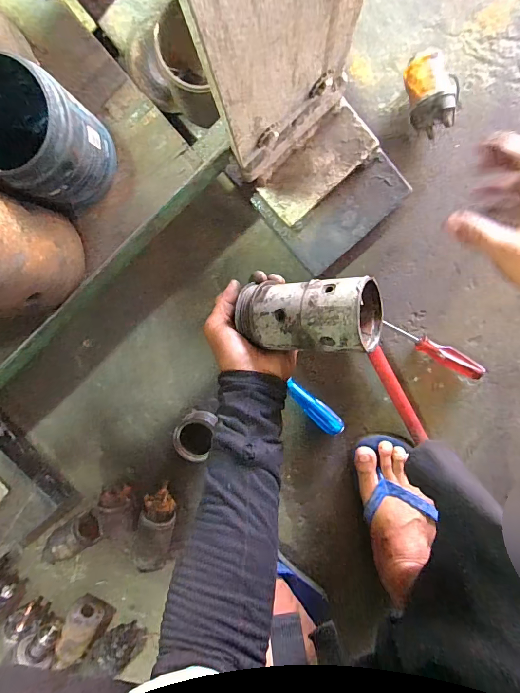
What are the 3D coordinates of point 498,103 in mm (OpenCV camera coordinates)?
(295, -301, 450)

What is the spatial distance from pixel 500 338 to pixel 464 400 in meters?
0.097

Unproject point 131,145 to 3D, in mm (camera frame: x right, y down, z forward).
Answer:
(-128, -200, 362)

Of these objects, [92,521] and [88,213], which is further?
[92,521]

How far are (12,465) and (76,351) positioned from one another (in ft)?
0.627

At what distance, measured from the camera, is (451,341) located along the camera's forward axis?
50.0 cm

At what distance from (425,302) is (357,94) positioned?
0.278 m

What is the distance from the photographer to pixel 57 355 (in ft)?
1.748

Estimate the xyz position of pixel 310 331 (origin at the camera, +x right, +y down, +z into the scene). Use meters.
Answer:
(0.045, -0.014, 0.323)

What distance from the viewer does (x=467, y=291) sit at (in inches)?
19.14

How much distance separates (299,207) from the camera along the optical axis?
0.425 meters

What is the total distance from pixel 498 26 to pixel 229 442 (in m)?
0.573

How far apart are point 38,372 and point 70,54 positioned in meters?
0.397

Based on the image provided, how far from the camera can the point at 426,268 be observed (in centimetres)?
48.5

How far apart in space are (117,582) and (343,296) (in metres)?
0.611

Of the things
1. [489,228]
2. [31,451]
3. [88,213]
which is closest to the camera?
[489,228]

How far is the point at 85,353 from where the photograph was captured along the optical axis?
1.752 feet

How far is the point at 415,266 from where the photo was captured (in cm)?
48.4

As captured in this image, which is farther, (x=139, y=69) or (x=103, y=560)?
(x=103, y=560)

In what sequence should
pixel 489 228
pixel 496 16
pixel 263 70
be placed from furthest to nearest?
pixel 496 16
pixel 489 228
pixel 263 70

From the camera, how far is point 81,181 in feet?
1.073

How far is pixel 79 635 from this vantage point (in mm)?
570

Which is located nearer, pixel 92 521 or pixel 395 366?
pixel 395 366
